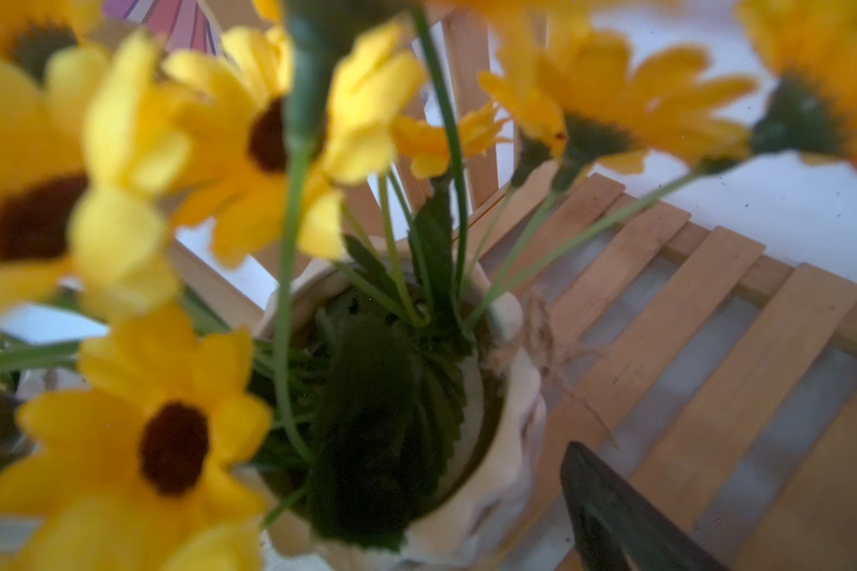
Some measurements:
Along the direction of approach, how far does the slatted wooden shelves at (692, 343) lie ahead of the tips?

about 58 mm

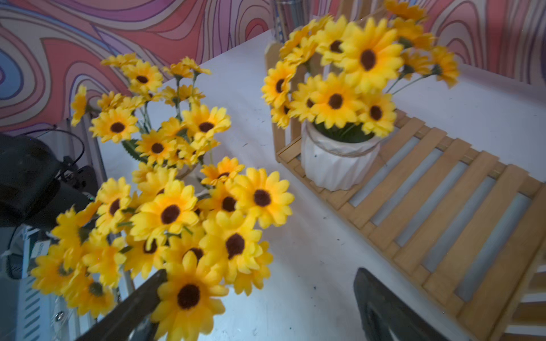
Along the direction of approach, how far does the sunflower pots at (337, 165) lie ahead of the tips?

about 131 mm

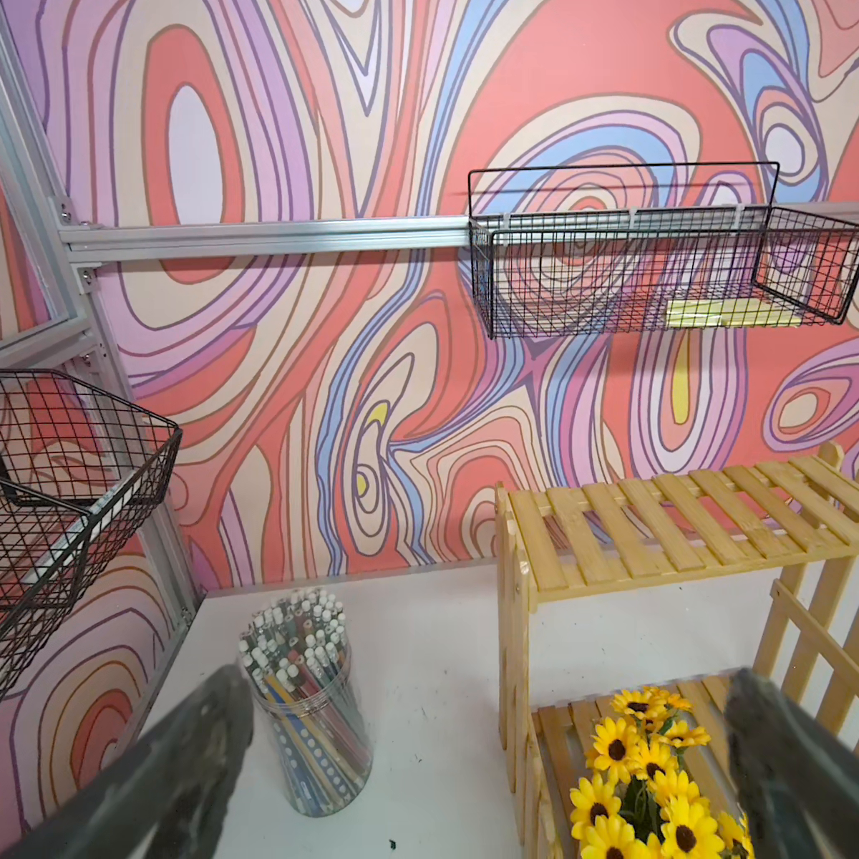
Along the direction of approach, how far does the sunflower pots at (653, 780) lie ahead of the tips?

about 114 mm

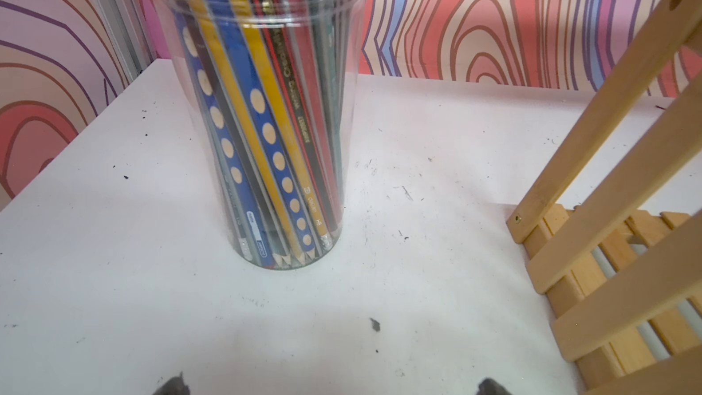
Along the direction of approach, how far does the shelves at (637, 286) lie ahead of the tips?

about 45 mm

